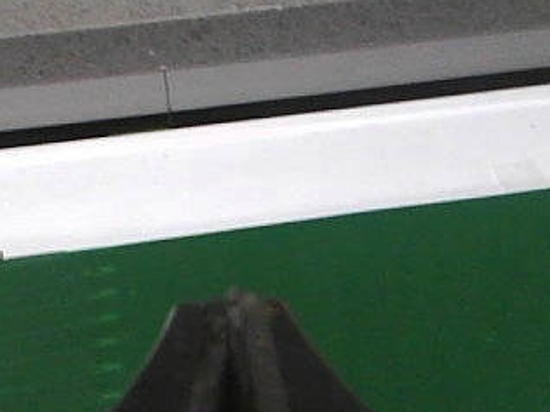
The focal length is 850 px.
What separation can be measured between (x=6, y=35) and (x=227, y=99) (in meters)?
0.162

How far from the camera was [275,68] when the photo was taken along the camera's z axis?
0.597 m

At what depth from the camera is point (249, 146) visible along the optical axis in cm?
60.2

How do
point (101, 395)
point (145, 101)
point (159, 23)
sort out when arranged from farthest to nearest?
point (145, 101) > point (159, 23) > point (101, 395)

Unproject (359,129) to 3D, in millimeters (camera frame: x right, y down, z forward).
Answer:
(60, -55, 613)

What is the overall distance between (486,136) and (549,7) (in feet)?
0.313

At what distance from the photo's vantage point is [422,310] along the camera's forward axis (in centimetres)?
41.5

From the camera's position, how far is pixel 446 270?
432 mm

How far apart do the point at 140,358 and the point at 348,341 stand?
9.8 cm

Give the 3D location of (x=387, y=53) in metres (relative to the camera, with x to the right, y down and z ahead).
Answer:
(0.079, -0.108, 0.604)

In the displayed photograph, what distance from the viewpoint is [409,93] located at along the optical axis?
637 millimetres

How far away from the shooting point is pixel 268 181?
57.6cm

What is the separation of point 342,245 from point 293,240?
0.083 ft

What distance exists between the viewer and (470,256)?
43.8cm

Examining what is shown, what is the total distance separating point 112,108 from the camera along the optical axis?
1.977 ft

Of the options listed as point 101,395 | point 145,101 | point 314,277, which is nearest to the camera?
point 101,395

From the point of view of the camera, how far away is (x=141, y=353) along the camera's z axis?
0.401 meters

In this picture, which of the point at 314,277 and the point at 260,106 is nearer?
the point at 314,277

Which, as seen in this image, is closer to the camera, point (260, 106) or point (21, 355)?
point (21, 355)

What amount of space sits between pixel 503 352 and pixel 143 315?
16.8 centimetres

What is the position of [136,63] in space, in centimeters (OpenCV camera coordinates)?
(-9.3, -9.6, 56.7)

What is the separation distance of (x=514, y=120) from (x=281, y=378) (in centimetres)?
55.3

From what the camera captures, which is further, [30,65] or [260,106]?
[260,106]
